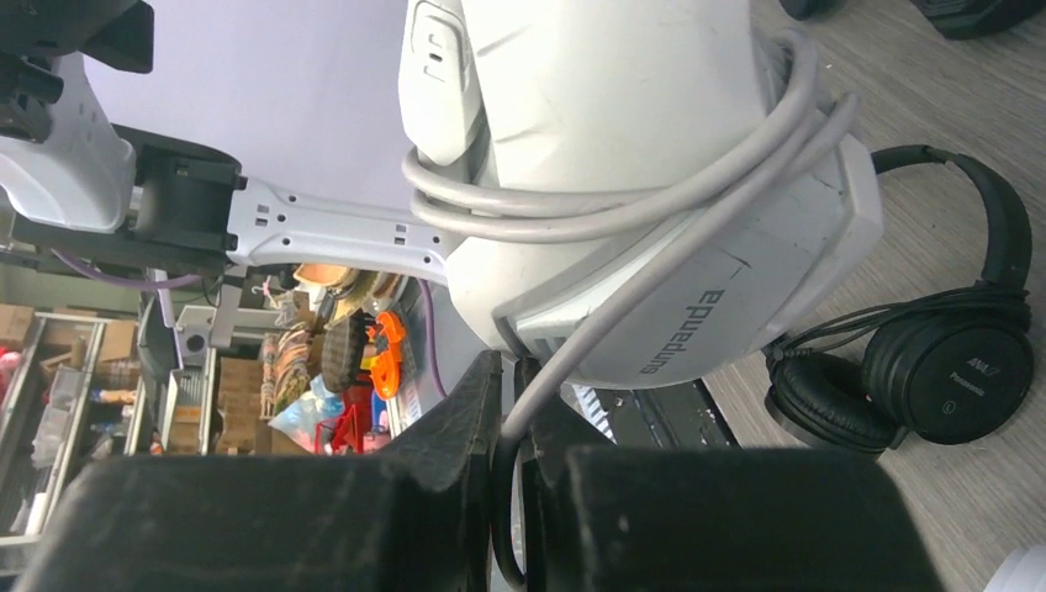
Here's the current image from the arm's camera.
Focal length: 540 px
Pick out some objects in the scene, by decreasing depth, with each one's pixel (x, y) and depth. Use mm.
- cardboard box: [194, 413]; 3467 mm
- cardboard box: [119, 337]; 3302 mm
- cardboard box: [125, 374]; 3267 mm
- cardboard box: [56, 333]; 3171 mm
- clear plastic bag: [301, 421]; 3075 mm
- red plastic object: [348, 429]; 3037 mm
- orange plastic tool: [385, 373]; 915 mm
- black headphones: [952, 366]; 253 mm

